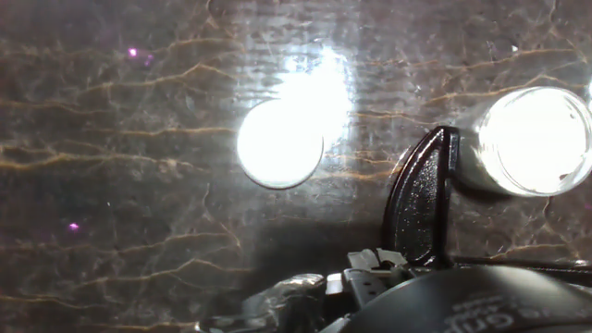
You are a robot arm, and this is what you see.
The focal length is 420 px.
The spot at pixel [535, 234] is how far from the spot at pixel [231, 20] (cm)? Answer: 27.9
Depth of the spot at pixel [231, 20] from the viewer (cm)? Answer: 31.4
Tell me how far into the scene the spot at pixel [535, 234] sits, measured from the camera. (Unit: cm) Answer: 31.8
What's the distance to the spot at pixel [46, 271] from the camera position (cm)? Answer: 31.2
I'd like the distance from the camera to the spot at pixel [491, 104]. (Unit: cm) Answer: 25.8
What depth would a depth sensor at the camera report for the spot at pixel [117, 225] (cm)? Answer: 31.3
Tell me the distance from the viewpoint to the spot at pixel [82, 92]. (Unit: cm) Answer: 31.2
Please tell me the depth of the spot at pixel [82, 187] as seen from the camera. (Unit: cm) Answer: 31.3
